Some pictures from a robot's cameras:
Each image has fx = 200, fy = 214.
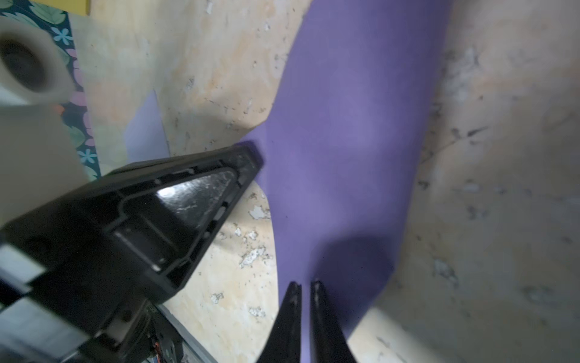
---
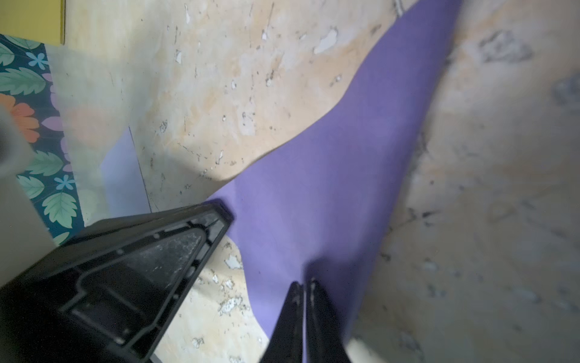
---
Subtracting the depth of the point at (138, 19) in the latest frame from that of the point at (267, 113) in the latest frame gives -62 millimetres.
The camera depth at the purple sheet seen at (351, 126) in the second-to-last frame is 83 millimetres.
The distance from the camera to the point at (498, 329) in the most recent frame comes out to 60 millimetres.
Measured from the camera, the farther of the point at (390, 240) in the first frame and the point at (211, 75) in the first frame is the point at (211, 75) in the first frame.
